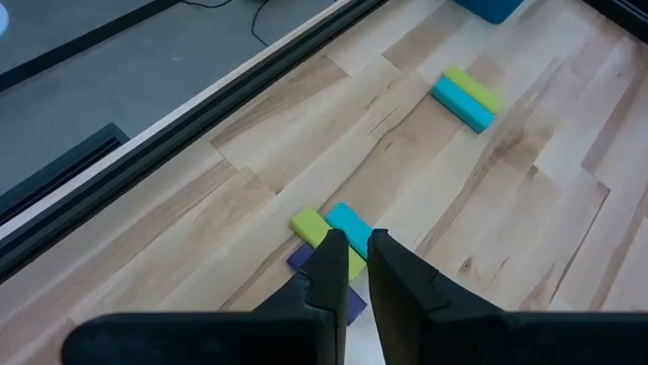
Query: What depth does the camera see the spot at <497, 138> at in metres? Format: JSON
Result: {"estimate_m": 0.384}
Query: Estimate the camera's range to the spot at <74, 46>. [metres] Format: JSON
Result: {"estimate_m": 1.333}
Query: Not the pixel distance, the real one: how far is the spot at <74, 46> from the spot at <1, 209> in metres? Format: JSON
Result: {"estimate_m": 1.074}
